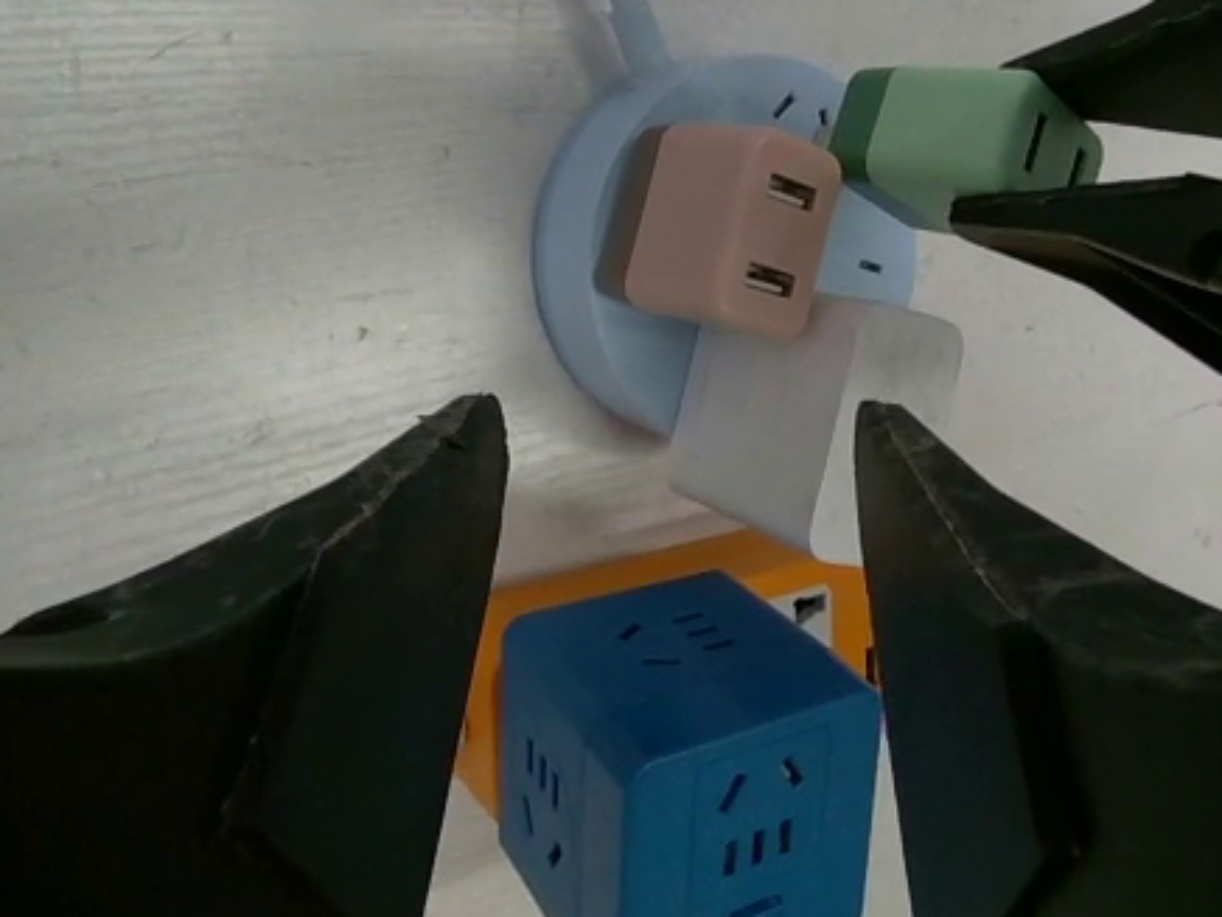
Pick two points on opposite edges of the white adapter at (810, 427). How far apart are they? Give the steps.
Real size ~ 5.1 cm
Opposite edges: (781, 540), (843, 299)
Size in pixels = sqrt((843 - 781)**2 + (540 - 299)**2) = 249 px
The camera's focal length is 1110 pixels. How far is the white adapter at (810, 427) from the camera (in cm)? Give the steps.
Distance = focal length * real size / size in pixels = 1110 * 5.1 / 249 = 22.7 cm
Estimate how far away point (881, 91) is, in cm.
23.4
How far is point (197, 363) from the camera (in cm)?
23.2
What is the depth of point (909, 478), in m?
0.111
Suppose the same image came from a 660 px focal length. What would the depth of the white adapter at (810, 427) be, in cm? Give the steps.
Distance = focal length * real size / size in pixels = 660 * 5.1 / 249 = 13.5 cm
